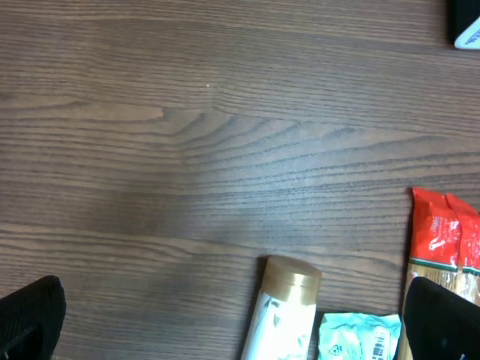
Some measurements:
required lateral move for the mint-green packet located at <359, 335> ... right
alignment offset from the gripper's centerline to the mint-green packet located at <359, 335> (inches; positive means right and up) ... (4.5, -6.9)
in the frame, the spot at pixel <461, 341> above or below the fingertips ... below
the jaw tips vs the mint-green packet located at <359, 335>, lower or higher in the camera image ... higher
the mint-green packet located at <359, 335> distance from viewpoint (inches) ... 11.1
